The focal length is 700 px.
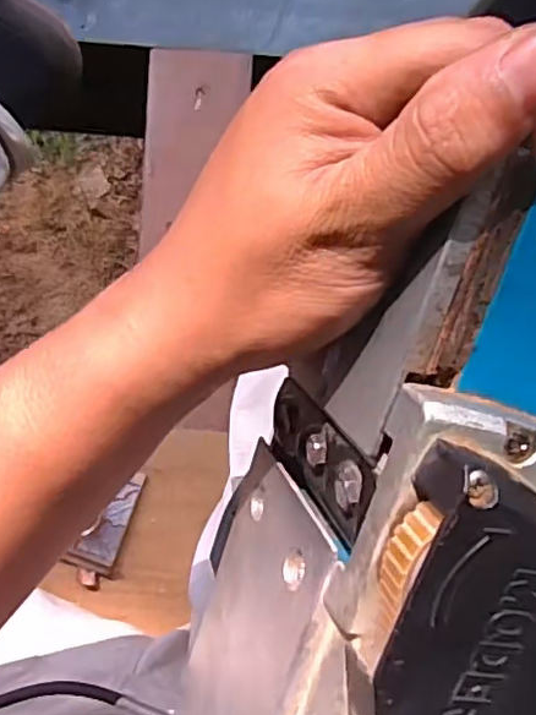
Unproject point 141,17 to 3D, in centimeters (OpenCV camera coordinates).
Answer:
(-11.3, -29.4, 62.0)

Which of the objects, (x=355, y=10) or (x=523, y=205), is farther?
(x=355, y=10)

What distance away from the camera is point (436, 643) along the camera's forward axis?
168mm

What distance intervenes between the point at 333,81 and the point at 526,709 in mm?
167

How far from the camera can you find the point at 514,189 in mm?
172

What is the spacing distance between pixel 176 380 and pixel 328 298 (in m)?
0.049

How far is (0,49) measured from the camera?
54.4cm

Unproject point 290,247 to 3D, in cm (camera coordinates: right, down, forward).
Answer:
(0.5, -2.6, 17.5)

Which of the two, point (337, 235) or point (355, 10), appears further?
point (355, 10)

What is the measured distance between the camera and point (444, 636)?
167 mm

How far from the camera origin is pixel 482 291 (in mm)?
179

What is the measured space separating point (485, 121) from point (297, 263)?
0.166 ft

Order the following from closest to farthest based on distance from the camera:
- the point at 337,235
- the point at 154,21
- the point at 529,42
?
the point at 529,42, the point at 337,235, the point at 154,21

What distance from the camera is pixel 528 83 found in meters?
0.151

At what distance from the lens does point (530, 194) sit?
0.173 m

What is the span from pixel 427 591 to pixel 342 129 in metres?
0.112

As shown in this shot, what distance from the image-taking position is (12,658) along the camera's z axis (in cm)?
38.8

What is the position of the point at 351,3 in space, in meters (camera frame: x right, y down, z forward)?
(0.068, -0.304, 0.639)

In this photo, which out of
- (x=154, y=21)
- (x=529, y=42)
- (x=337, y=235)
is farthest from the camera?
(x=154, y=21)

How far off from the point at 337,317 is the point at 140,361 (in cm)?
5.5

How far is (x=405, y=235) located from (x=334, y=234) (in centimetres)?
1.6

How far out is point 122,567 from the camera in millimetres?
568
